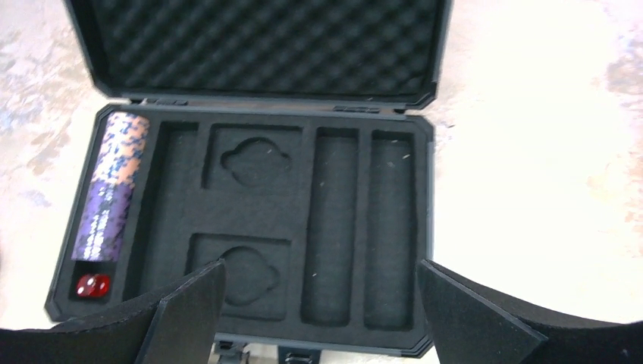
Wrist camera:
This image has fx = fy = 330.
How far left/right must the TCP travel to sit in line with the red die @ (92, 287)?
[A] left: 207 millimetres [B] right: 207 millimetres

[A]

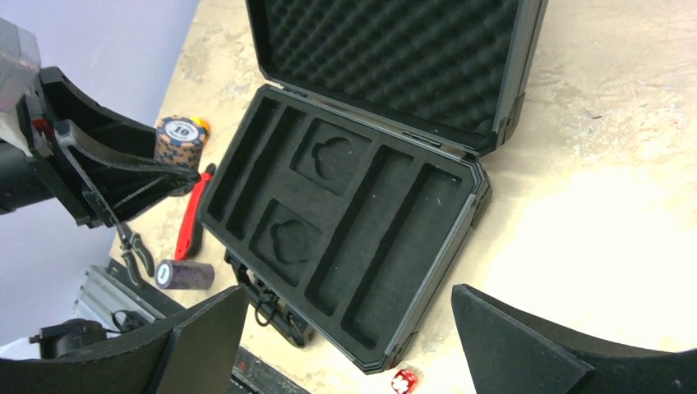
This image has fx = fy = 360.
How far left/right must the TCP travel to sit in line with the moulded tray @ (339, 205)?

left: 11 millimetres

